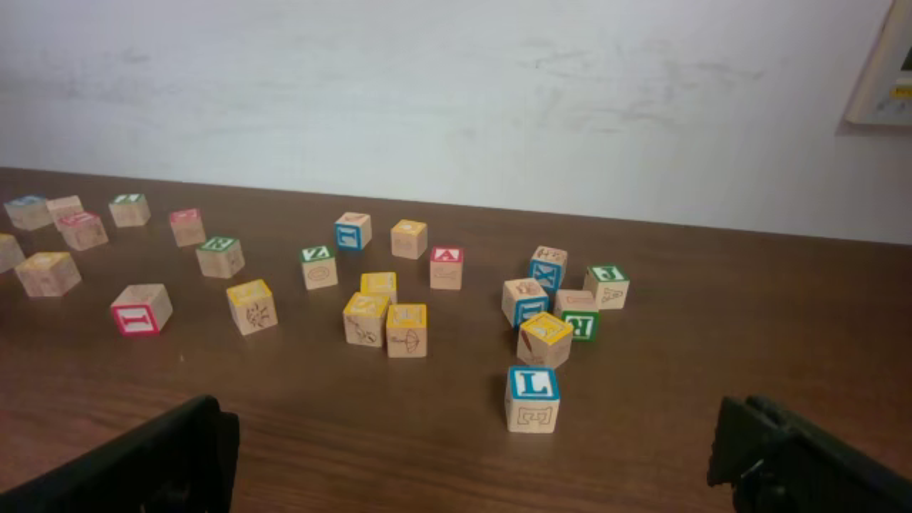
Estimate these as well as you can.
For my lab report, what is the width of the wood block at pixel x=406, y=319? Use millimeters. 30 millimeters
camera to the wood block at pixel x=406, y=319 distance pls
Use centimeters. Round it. 36 centimeters
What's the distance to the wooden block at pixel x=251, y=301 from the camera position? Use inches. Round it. 15 inches
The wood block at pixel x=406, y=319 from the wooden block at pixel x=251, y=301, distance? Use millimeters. 131 millimeters
